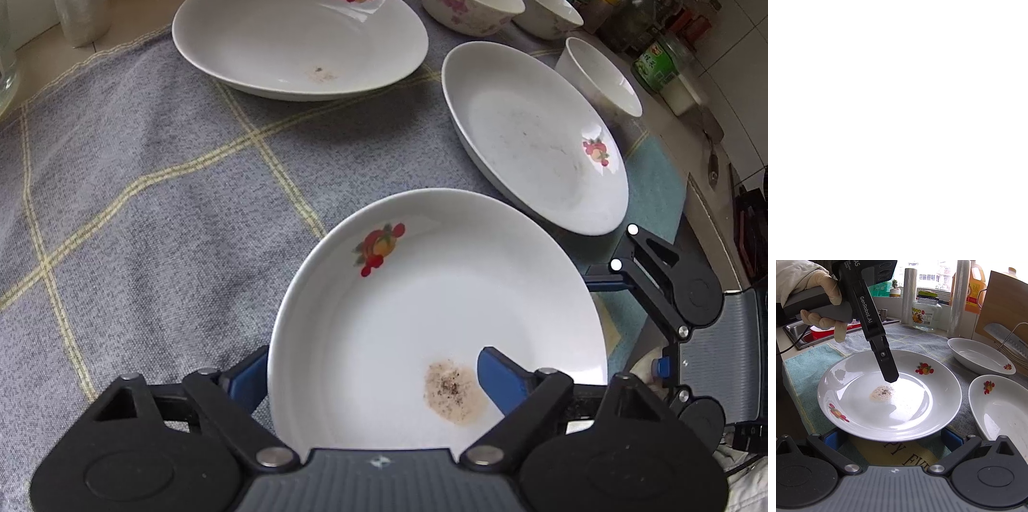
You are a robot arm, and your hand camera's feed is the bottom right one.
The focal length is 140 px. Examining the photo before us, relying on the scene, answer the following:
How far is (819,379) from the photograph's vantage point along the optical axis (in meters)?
0.216

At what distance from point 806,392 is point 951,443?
21.1 centimetres

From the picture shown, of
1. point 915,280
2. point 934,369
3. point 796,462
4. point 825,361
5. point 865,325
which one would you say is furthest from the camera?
point 915,280

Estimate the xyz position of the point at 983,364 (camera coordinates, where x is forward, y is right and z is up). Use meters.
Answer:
(0.311, 0.201, 0.055)

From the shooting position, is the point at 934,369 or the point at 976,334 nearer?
the point at 934,369

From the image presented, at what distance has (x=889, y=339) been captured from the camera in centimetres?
38.5

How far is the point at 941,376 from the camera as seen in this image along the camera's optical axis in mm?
210

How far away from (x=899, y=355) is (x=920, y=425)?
14.3 centimetres

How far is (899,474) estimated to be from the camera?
0.052 meters

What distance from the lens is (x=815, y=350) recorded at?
0.999 feet

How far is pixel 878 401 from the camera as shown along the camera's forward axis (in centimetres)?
18.3

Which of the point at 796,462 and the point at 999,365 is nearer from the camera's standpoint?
the point at 796,462

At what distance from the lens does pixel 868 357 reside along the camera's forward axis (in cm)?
23.2

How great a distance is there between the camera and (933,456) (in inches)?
5.16

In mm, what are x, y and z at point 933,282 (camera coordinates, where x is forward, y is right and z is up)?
(602, 171, 548)

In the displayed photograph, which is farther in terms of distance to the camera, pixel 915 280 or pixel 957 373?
pixel 915 280

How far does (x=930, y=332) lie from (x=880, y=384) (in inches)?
14.96

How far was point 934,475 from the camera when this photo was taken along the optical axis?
0.169 ft

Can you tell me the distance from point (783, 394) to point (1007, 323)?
5.950 feet

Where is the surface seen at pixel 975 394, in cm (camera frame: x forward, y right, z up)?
(18.3, 10.3, -1.1)

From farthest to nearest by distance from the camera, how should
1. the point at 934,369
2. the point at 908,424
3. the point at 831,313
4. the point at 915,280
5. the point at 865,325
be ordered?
the point at 915,280 > the point at 934,369 > the point at 831,313 > the point at 908,424 > the point at 865,325

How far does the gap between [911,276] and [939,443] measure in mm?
586

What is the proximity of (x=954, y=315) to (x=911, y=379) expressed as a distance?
1.124ft
